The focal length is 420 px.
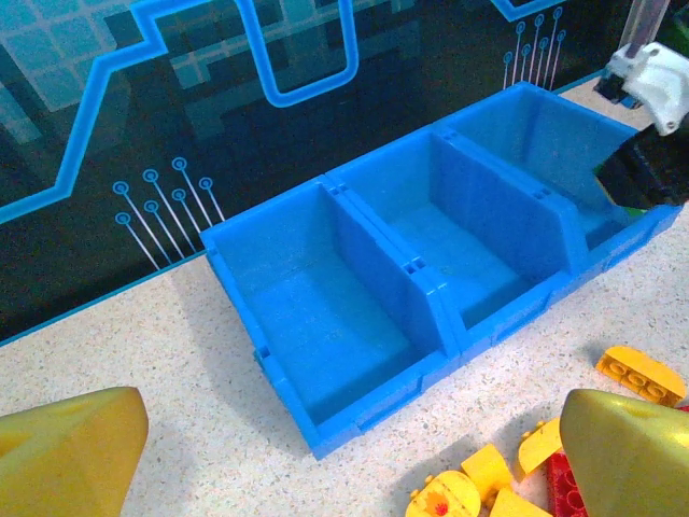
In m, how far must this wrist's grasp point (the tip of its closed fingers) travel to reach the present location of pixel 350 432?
0.281

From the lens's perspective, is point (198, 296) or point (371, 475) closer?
point (371, 475)

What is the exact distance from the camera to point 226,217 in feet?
1.953

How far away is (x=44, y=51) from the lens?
0.388 m

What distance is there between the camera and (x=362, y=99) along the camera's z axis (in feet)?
1.903

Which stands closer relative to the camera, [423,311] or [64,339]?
[423,311]

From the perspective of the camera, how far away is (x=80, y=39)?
0.394 m

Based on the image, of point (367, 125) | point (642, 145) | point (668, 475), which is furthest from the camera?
point (367, 125)

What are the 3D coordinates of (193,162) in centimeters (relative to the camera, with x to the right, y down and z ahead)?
(-18.9, -11.9, 52.1)

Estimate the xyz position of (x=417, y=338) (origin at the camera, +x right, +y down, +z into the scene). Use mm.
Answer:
(72, 81, 418)

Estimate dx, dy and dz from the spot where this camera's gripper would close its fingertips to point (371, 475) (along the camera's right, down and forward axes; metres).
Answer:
(0.023, 0.156, 0.272)

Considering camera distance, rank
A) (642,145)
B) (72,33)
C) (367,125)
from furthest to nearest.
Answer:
(367,125)
(72,33)
(642,145)

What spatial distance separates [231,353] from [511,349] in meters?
0.299

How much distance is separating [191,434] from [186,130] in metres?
0.337

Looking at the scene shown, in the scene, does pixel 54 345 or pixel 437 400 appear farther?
pixel 54 345

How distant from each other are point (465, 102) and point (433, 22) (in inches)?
6.02

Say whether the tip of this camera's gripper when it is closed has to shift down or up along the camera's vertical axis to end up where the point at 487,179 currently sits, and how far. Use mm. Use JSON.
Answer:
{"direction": "up", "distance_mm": 119}

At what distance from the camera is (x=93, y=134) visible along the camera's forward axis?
1.474ft

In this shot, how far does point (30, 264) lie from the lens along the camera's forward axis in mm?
504

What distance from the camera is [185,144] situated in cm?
50.4

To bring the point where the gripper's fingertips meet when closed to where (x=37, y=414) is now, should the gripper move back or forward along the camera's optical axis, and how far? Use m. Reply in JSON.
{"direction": "back", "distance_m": 0.017}

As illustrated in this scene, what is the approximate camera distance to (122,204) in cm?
51.1

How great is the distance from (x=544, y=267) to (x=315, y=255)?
260 mm

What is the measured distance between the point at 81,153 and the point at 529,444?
1.727 feet

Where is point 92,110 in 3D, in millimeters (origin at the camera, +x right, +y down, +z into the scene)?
(-265, -155, 435)

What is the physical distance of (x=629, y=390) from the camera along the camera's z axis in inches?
14.99

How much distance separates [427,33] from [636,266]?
39.2cm
